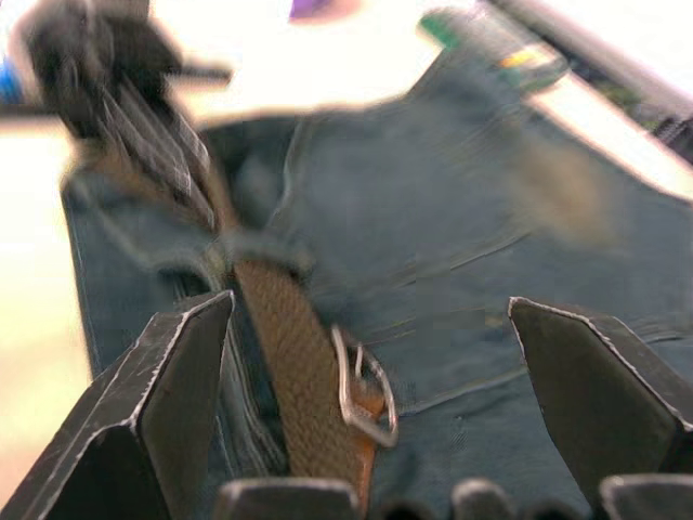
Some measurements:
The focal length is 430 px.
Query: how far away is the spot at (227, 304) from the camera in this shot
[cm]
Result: 10.2
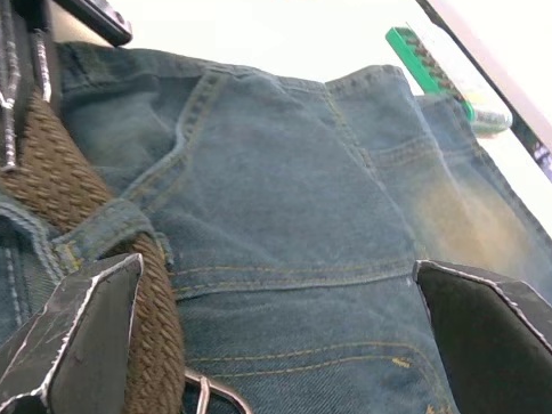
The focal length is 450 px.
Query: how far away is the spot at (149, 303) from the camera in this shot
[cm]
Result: 13.3
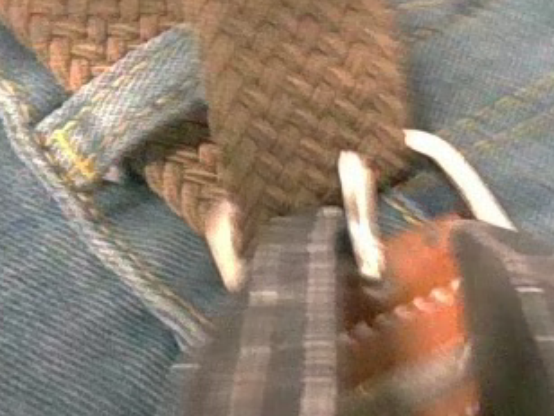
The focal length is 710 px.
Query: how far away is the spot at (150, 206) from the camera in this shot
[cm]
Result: 12.1
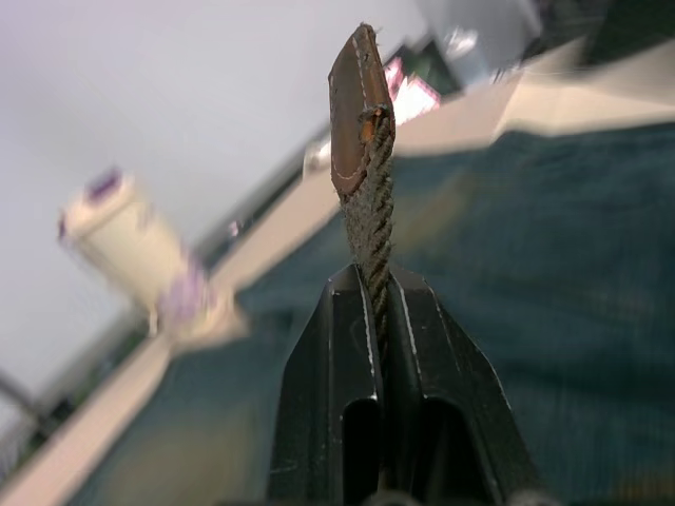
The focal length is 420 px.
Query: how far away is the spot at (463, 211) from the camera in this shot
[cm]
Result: 31.3
